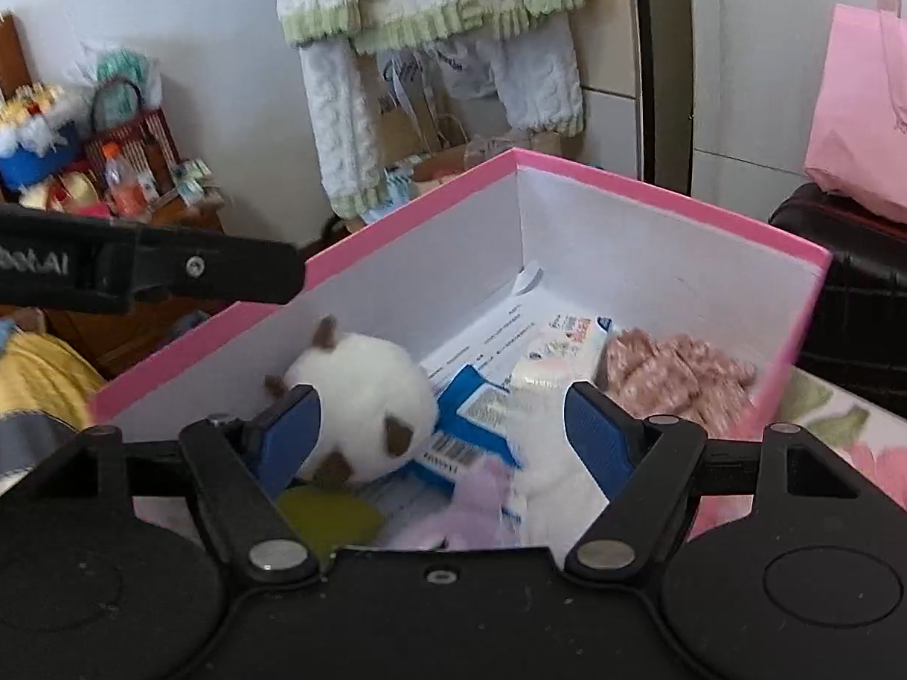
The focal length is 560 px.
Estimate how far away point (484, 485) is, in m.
0.230
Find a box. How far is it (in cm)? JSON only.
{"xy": [437, 281], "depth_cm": 33.0}
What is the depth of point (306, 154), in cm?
150.4
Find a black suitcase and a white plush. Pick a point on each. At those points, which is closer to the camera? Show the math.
Black suitcase: pixel (896, 315), depth ≈ 52.0 cm
White plush: pixel (376, 395), depth ≈ 24.2 cm
Depths: 24.2 < 52.0
Closer to the camera: white plush
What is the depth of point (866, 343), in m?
0.566
